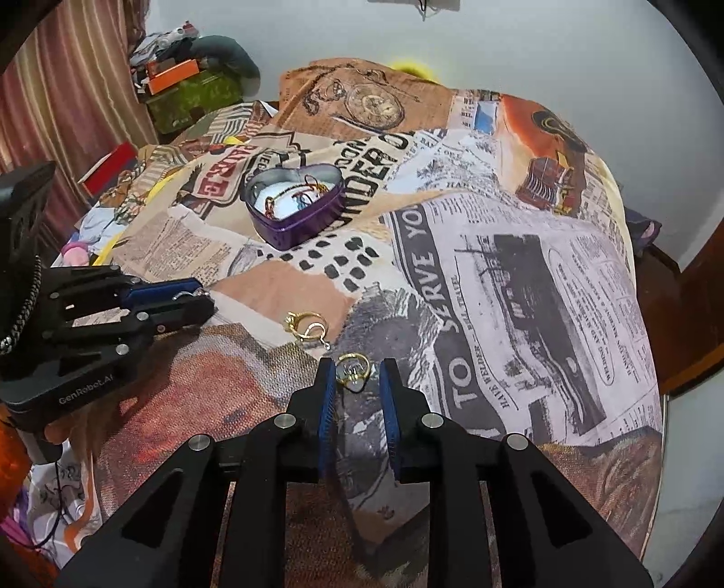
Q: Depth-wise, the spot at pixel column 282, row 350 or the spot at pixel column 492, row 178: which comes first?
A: It's the spot at pixel column 282, row 350.
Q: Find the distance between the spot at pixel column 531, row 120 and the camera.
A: Roughly 44 centimetres.
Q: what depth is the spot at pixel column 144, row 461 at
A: 9 centimetres or so.
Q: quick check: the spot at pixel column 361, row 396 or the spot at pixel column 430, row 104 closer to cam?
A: That's the spot at pixel column 361, row 396.
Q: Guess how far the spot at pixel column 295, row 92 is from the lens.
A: Its depth is about 48 centimetres.
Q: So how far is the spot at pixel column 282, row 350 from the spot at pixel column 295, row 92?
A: Straight line: 59 centimetres.
